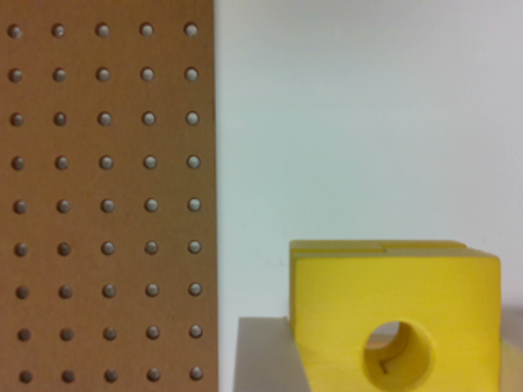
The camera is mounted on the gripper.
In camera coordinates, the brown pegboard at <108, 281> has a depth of 30 centimetres.
